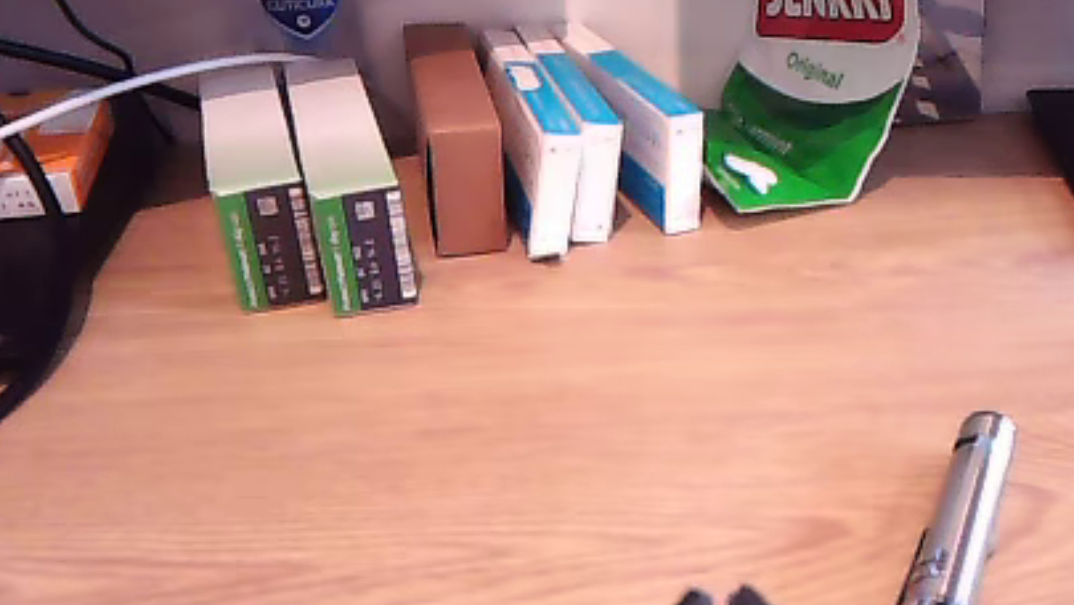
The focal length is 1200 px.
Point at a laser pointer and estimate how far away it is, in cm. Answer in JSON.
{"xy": [953, 558], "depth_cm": 31.0}
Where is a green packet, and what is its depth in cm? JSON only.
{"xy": [807, 107], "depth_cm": 58.2}
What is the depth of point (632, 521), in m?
0.351
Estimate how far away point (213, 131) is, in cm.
47.9
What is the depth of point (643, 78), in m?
0.534
